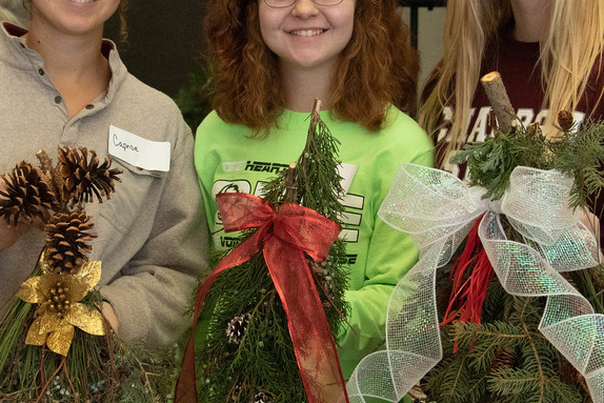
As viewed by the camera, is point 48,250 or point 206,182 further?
point 206,182

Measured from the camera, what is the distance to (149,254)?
1.69 meters

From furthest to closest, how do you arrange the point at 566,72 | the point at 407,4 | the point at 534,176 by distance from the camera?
the point at 407,4 > the point at 566,72 > the point at 534,176

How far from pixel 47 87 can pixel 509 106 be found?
86 cm

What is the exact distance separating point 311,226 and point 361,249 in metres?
0.36

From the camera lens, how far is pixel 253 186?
1613mm

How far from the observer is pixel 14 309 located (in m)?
1.24

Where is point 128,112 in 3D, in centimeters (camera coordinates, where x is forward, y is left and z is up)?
(170, 32, 16)

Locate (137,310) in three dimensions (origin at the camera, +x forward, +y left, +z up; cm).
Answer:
(153, 27, -18)

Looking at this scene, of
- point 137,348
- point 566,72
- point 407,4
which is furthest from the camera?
point 407,4

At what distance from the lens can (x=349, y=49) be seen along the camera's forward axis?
1.70m

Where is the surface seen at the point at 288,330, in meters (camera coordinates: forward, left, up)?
(1.24, 0.02, -0.17)

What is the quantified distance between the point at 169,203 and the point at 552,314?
0.82 metres

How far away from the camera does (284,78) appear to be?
5.74ft

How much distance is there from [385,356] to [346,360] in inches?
10.8

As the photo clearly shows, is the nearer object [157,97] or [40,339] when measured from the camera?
[40,339]

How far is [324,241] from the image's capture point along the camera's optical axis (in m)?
1.23

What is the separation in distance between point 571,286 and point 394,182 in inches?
10.7

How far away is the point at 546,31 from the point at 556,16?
0.20 ft

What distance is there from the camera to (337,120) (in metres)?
1.67

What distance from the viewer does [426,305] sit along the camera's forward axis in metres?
1.18

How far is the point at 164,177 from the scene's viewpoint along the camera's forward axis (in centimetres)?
170

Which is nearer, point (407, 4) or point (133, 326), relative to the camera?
point (133, 326)
